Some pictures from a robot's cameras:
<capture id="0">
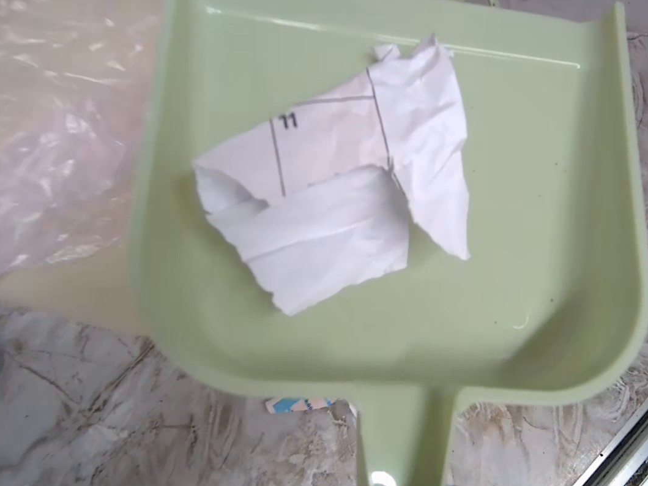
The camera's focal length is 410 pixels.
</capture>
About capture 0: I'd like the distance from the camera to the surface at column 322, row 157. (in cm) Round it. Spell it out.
Twelve centimetres.

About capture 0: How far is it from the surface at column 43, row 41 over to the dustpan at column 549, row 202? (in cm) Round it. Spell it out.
Nineteen centimetres.

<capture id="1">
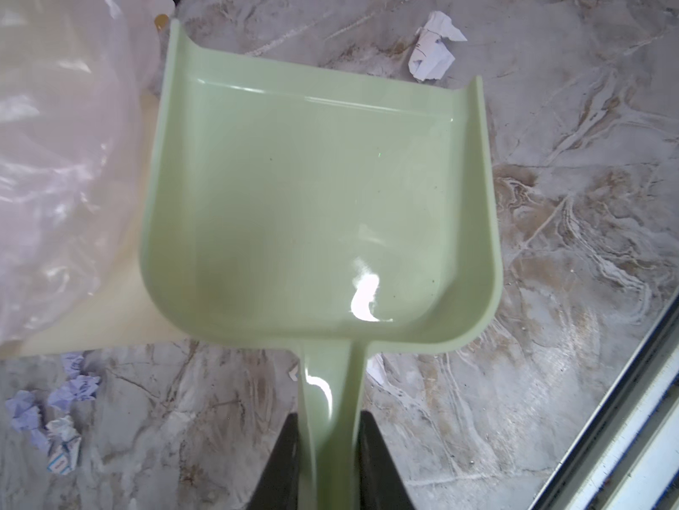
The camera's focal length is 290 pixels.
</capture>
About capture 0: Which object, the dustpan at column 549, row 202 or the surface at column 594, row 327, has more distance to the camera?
The dustpan at column 549, row 202.

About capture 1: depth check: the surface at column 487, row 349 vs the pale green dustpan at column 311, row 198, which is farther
The surface at column 487, row 349.

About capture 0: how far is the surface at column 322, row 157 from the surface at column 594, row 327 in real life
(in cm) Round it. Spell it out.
Eight centimetres.

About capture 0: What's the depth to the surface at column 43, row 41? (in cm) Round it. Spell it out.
Eighteen centimetres.

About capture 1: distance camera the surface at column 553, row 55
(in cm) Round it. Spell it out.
Thirty-one centimetres.

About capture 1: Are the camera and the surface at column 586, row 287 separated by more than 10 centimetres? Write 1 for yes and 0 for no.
1

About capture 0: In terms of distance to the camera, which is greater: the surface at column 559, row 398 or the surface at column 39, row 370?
The surface at column 39, row 370.

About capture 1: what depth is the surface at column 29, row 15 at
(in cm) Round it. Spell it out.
Nine centimetres.

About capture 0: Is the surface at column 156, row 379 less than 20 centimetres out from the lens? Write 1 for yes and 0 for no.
0

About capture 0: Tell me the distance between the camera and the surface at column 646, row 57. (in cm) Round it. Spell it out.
Forty-three centimetres.

